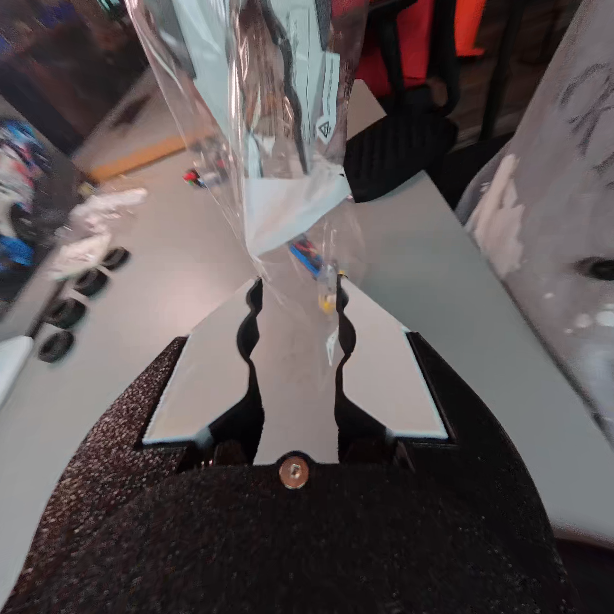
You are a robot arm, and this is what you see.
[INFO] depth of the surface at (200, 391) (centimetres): 7.3
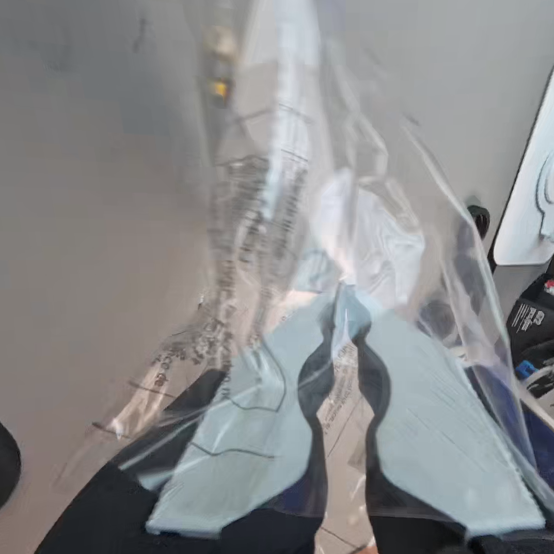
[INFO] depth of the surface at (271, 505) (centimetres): 6.4
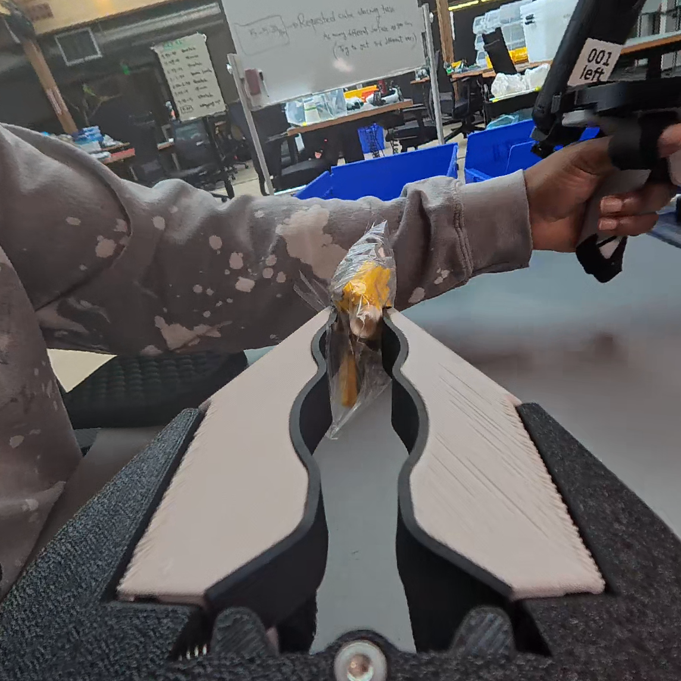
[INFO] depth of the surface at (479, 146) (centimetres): 80.6
